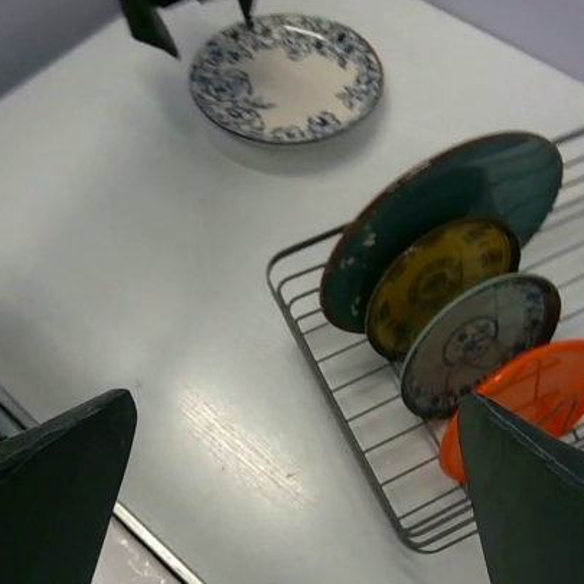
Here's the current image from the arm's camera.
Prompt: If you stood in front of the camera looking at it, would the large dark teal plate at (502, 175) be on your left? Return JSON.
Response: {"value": "yes"}

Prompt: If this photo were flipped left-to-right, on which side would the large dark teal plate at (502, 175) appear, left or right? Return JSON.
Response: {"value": "left"}

